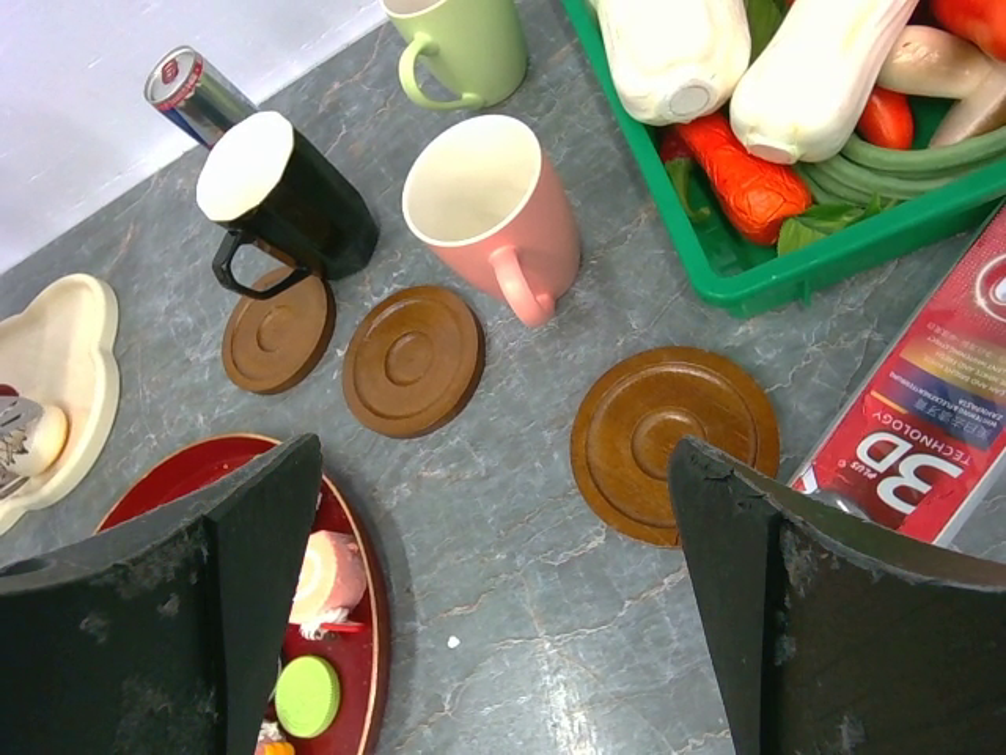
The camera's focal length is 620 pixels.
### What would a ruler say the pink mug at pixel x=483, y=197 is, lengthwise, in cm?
11.5

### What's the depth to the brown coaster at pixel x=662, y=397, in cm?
34.0

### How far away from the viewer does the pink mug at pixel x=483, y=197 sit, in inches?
14.6

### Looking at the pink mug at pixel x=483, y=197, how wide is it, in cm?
7.6

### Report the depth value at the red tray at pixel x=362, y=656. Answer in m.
0.367

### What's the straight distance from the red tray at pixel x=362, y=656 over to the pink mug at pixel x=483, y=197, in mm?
285

